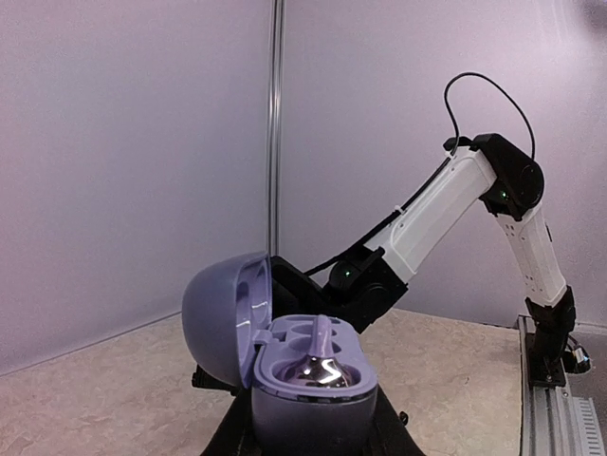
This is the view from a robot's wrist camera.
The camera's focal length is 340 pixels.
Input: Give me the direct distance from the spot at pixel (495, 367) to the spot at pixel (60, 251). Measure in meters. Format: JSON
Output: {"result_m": 0.817}
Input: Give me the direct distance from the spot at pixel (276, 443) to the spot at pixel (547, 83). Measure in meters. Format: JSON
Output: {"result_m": 0.862}
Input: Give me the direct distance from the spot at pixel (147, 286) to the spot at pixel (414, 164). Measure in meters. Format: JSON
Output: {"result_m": 0.696}
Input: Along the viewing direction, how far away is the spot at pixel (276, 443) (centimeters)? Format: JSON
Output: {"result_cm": 6.2}
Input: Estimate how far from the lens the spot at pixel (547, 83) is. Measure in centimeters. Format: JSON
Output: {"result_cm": 58.2}
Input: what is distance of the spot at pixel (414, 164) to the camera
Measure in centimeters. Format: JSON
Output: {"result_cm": 79.4}
